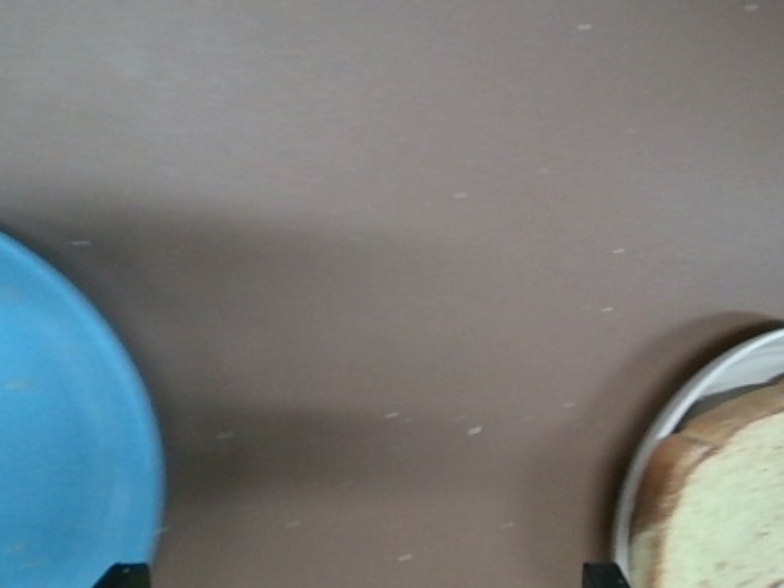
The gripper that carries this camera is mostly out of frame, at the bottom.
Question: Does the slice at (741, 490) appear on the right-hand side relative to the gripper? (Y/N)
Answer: Y

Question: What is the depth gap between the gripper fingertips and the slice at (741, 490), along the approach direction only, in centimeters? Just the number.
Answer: 16.4

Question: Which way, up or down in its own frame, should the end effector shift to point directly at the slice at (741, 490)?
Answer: down

